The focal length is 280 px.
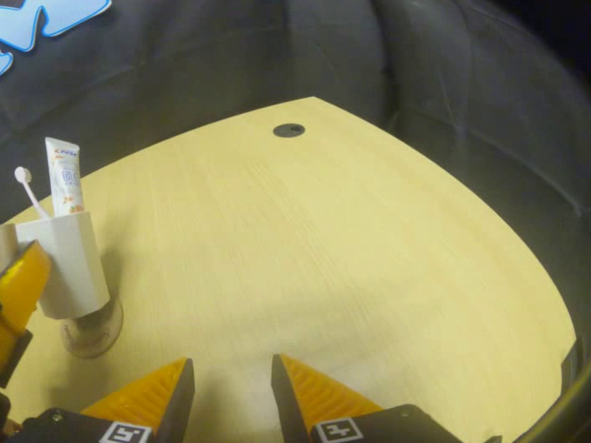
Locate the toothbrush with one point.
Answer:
(24,180)

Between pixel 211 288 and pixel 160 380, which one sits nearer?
pixel 160 380

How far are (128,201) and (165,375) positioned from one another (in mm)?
272

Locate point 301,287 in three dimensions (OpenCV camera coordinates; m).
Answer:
(0.006, 0.056, 0.199)

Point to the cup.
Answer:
[73, 263]

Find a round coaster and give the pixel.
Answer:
[94,332]

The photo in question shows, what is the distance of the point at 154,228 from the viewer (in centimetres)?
25.0

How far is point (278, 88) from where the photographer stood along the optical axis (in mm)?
536

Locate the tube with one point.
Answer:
(65, 175)

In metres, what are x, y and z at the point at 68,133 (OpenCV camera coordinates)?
(-0.452, -0.232, 0.383)

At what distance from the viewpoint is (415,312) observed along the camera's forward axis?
0.603 ft

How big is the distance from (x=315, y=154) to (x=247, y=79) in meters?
0.318

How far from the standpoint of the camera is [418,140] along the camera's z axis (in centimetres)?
59.3

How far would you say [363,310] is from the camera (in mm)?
185

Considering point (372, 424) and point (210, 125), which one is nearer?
point (372, 424)

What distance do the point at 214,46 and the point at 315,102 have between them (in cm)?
24.1

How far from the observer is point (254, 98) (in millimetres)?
530

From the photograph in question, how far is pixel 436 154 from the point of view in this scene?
570mm

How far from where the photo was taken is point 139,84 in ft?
1.314

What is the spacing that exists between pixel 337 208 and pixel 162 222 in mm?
179

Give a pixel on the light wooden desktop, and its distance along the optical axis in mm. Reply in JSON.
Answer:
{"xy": [328, 255], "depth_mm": 220}
